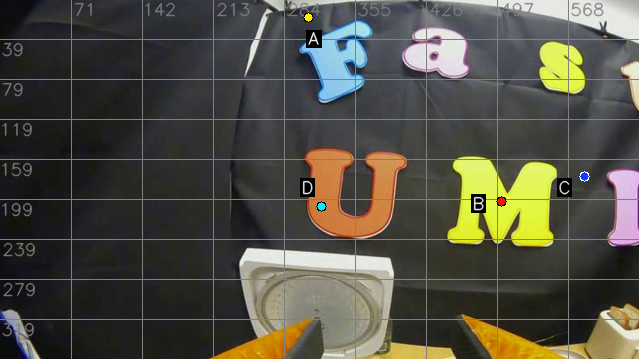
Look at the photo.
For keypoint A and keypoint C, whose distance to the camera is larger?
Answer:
keypoint A
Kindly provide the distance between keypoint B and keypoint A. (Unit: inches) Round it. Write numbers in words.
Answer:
forty inches
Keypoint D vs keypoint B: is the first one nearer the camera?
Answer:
no
